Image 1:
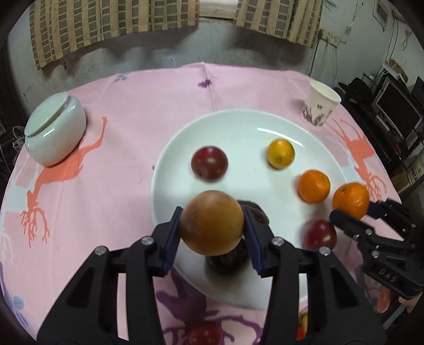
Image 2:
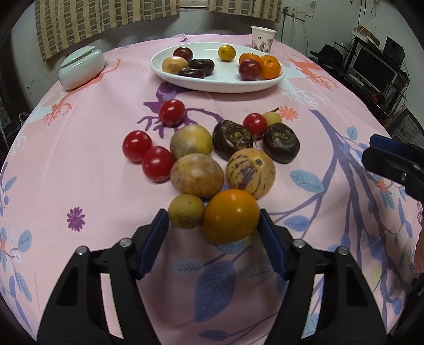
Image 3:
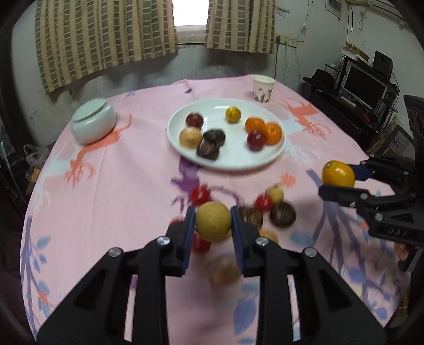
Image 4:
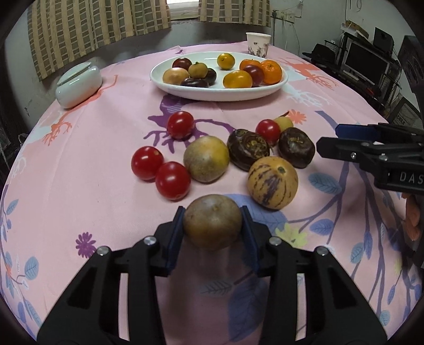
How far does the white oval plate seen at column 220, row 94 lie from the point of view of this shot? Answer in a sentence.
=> The estimated depth of the white oval plate seen at column 220, row 94 from the camera is 18.9 cm.
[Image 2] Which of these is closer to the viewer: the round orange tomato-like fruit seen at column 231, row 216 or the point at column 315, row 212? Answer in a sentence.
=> Of the round orange tomato-like fruit seen at column 231, row 216 and the point at column 315, row 212, the camera is closer to the round orange tomato-like fruit seen at column 231, row 216.
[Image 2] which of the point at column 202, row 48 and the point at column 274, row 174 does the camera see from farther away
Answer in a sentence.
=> Comparing how far the point at column 202, row 48 and the point at column 274, row 174 are from the camera, the farther is the point at column 202, row 48.
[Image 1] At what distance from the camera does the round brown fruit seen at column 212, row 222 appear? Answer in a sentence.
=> The round brown fruit seen at column 212, row 222 sits 9.0 cm from the camera.
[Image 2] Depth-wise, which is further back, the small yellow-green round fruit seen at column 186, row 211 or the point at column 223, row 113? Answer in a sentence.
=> Between the point at column 223, row 113 and the small yellow-green round fruit seen at column 186, row 211, the one that lies farther from the camera is the point at column 223, row 113.
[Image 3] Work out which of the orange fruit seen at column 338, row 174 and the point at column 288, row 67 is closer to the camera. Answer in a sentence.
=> Between the orange fruit seen at column 338, row 174 and the point at column 288, row 67, the lens is nearest to the orange fruit seen at column 338, row 174.
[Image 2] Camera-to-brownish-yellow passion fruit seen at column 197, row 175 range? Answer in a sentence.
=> The brownish-yellow passion fruit seen at column 197, row 175 sits 11.4 cm from the camera.
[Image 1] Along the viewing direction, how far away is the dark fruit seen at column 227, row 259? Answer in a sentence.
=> The distance from the camera to the dark fruit seen at column 227, row 259 is 12.1 cm.
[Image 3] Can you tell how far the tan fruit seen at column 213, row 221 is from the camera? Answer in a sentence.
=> The tan fruit seen at column 213, row 221 lies at roughly 10.4 cm from the camera.
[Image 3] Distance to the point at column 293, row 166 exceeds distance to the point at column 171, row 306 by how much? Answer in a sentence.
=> The additional distance from the camera to the point at column 293, row 166, beyond the point at column 171, row 306, is 15.7 cm.
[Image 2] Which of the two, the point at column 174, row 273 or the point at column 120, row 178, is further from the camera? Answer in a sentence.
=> Of the point at column 174, row 273 and the point at column 120, row 178, the more remote from the camera is the point at column 120, row 178.
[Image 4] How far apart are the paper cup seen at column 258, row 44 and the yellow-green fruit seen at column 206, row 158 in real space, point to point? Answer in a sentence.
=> The actual distance between the paper cup seen at column 258, row 44 and the yellow-green fruit seen at column 206, row 158 is close to 41.4 cm.
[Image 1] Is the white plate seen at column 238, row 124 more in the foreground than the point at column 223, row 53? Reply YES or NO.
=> YES
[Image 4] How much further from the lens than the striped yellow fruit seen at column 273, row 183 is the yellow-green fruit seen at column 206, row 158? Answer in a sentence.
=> The depth of the yellow-green fruit seen at column 206, row 158 exceeds that of the striped yellow fruit seen at column 273, row 183 by 2.3 cm.
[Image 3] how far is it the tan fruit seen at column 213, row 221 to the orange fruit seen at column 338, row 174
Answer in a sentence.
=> Between the tan fruit seen at column 213, row 221 and the orange fruit seen at column 338, row 174, the distance is 12.3 cm.
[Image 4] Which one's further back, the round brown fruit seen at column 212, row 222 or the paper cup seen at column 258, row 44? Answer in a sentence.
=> Comparing the round brown fruit seen at column 212, row 222 with the paper cup seen at column 258, row 44, the object at greater depth is the paper cup.
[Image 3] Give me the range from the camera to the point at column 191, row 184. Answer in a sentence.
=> The camera sees the point at column 191, row 184 at a depth of 26.8 cm.
